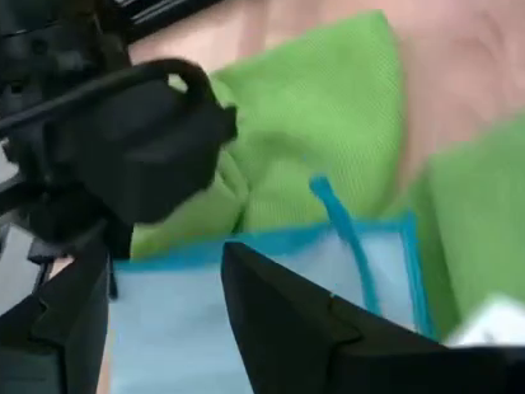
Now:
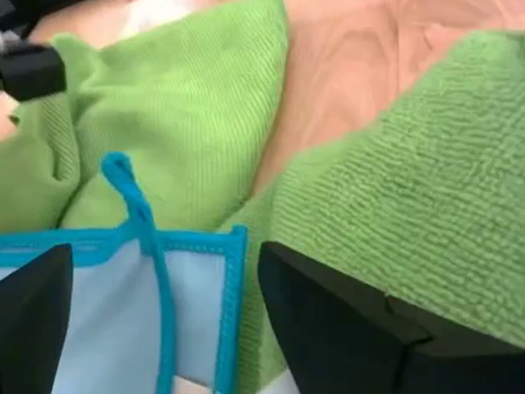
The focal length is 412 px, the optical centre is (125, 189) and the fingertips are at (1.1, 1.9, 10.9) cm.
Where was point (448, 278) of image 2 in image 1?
out of view
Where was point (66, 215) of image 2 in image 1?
[244, 219]
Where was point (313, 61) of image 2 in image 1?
[426, 68]
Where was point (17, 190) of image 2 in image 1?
[207, 207]
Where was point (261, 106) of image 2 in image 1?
[390, 112]
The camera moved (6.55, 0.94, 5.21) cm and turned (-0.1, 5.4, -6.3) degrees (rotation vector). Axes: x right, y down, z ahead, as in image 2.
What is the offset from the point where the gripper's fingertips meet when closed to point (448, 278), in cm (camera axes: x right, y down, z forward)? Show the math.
Same point in image 1: out of view, so can't triangulate
Depth ~ 9.2 cm
Right of the camera = (x - centre x) * depth / focal length = (448 - 125) * 9.2 / 412 = 7.2 cm
Down from the camera = (y - centre y) * depth / focal length = (278 - 189) * 9.2 / 412 = 2.0 cm
Offset = (right, down, depth) - fingertips = (7.2, 2.0, 9.2) - (1.1, 1.9, 10.9) = (6.1, 0.1, -1.7) cm
Between the fingers? no
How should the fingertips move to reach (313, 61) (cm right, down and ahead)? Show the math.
Same point in image 1: (426, 68)
Lens distortion: small
Corrected for the turn = (426, 68) rotated by (0.1, -5.4, 6.3) degrees = (381, 104)
Shift in x = 381 - 313 = 68 px
Pixels from centre = 381 - 125 = 256 px
Depth = (focal length * move right - pixels from centre * move ahead) / shift = (412 * 6.55 - 256 * 5.21) / 68 = (2698.6 - 1333.76) / 68 = 1364.84 / 68 = 20.1 cm
Right of the camera = (x - centre x) * depth / focal length = (313 - 125) * 20.1 / 412 = 9.2 cm
Down from the camera = (y - centre y) * depth / focal length = (61 - 189) * 20.1 / 412 = -6.2 cm
Offset = (right, down, depth) - fingertips = (9.2, -6.2, 20.1) - (1.1, 1.9, 10.9) = (8.1, -8.1, 9.2) cm
Between the fingers? no
